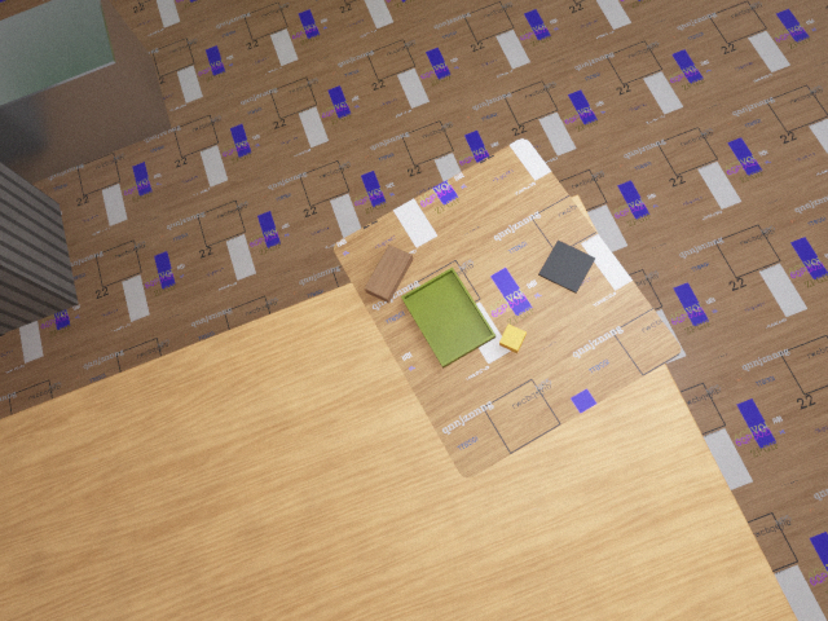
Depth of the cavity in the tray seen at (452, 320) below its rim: 0.010 meters
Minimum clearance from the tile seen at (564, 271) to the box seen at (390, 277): 0.199 meters
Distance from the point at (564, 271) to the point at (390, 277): 0.271 meters
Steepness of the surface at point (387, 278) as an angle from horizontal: 1 degree
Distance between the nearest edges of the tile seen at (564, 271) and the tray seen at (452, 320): 0.108 meters
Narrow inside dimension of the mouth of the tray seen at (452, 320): 0.086 meters
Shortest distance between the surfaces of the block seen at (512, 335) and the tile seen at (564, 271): 0.095 meters
